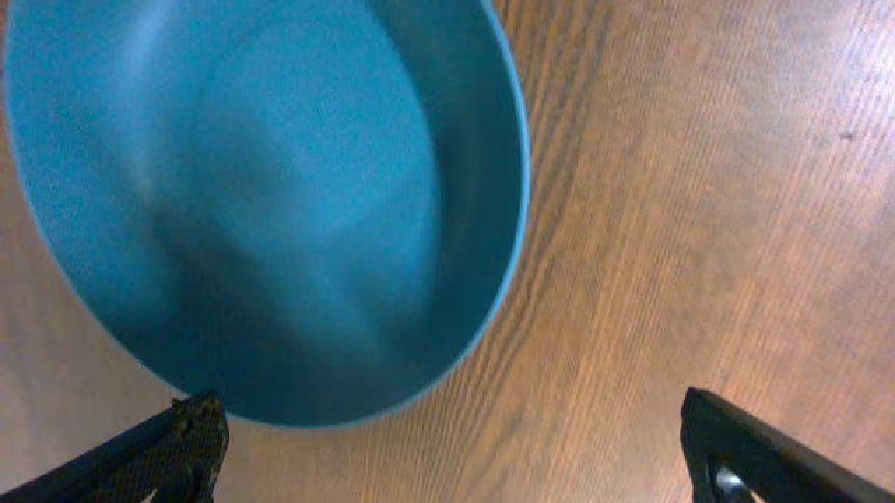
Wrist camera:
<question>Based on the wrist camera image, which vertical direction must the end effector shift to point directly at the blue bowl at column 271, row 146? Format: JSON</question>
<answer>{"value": "up"}</answer>
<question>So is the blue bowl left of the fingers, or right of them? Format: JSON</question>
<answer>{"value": "left"}</answer>
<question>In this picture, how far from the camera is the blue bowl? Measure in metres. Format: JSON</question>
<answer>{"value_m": 0.201}</answer>
